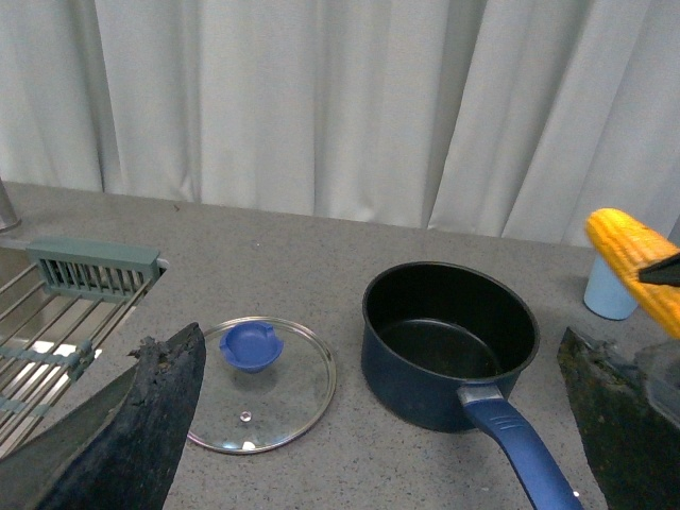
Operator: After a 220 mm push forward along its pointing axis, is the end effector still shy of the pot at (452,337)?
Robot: Yes.
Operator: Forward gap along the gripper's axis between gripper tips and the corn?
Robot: About 191 mm.
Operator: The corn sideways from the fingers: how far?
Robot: Right by 201 mm.
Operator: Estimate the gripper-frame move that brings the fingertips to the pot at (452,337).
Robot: Right by 121 mm, down by 256 mm, forward by 303 mm.
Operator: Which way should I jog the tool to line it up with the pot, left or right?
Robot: Right.
